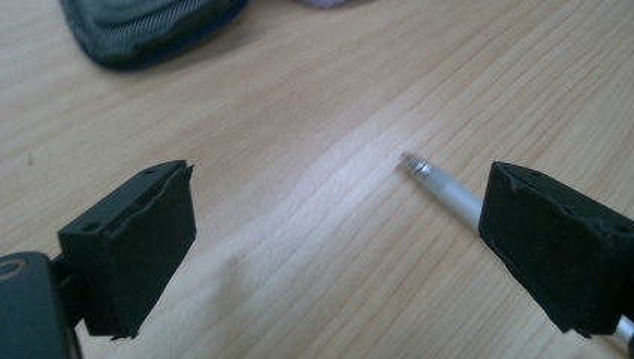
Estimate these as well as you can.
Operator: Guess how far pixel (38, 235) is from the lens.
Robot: 13 centimeters.
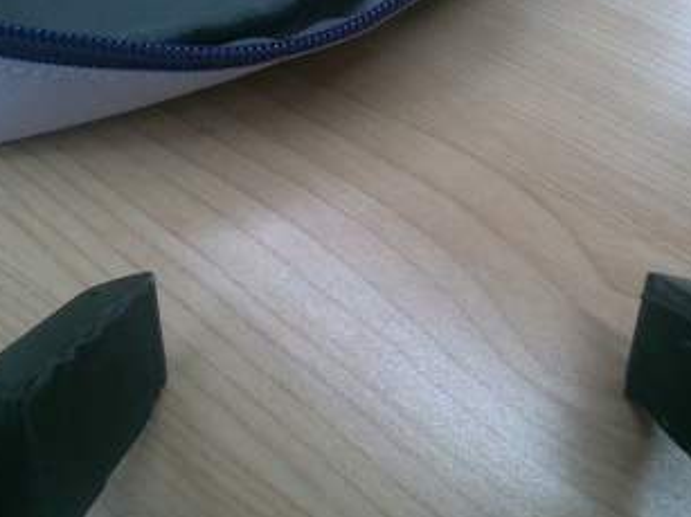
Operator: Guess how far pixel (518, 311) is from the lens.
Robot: 10 centimeters.
